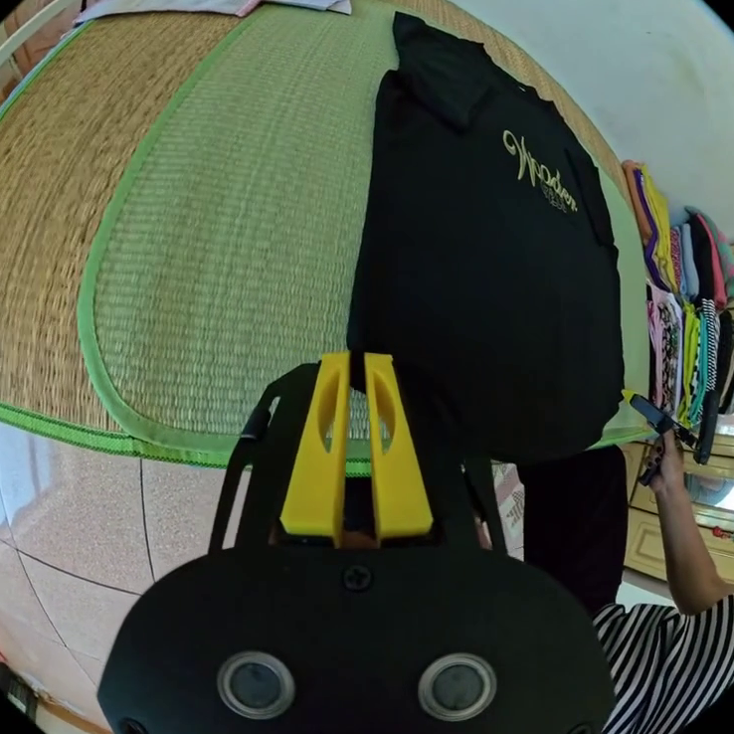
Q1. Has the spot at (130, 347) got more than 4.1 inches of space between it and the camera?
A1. yes

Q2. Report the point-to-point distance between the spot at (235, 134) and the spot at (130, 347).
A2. ~8.0 inches

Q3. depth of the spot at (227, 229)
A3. ~7.3 inches

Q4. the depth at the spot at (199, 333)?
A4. ~7.0 inches

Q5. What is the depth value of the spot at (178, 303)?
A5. ~6.8 inches

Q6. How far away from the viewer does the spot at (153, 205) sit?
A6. ~6.3 inches

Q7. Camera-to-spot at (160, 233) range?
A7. ~6.4 inches

